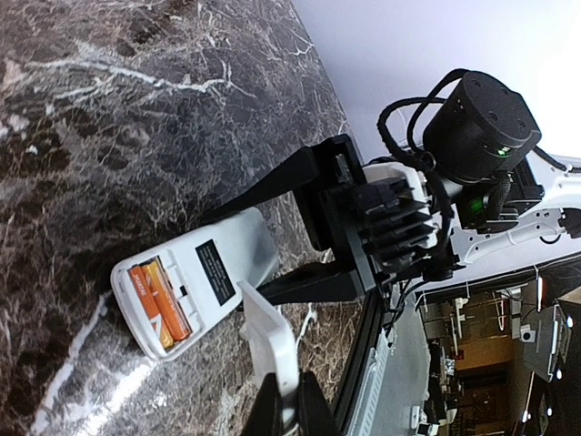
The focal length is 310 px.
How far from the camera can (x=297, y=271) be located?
227 millimetres

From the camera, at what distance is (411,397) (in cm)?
58.1

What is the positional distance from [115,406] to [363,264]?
0.520 ft

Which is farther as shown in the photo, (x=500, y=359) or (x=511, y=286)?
(x=500, y=359)

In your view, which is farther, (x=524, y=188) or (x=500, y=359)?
(x=500, y=359)

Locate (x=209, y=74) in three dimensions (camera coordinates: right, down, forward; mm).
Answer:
(-71, -126, 248)

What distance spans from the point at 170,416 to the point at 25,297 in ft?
0.322

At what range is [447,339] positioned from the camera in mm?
3753

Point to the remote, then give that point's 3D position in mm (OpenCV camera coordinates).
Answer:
(218, 268), at (-42, 30, 180)

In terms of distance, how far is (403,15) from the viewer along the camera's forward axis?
1.785ft

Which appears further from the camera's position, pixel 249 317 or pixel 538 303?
pixel 538 303

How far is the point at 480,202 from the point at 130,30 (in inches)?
11.74

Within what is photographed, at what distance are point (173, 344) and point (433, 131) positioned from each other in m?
0.204

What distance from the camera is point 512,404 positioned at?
3.024 m

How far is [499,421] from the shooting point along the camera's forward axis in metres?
3.010

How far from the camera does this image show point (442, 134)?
18.3 cm

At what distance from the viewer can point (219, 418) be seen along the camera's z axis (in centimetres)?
16.6

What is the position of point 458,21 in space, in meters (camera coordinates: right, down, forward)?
(0.363, -0.420, 0.511)

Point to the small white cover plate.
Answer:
[268, 331]
